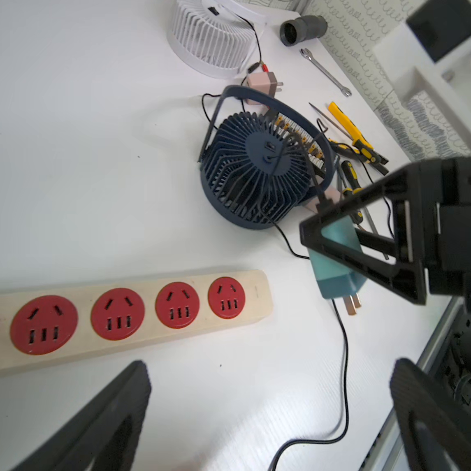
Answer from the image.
The teal adapter near column 336, row 276, left or right of the fingertips, and how much?
[1] right: 4.7 cm
[2] left: 4.7 cm
[1]
Distance of the navy fan near column 257, row 170 from the gripper fingertips?
[1] 6.9 cm
[2] 44.0 cm
[3] 23.8 cm
[4] 12.9 cm
[3]
How far must I push the gripper forward so the fingertips line up with the teal adapter near column 336, row 276?
[1] 6.5 cm
[2] 9.8 cm
[2]
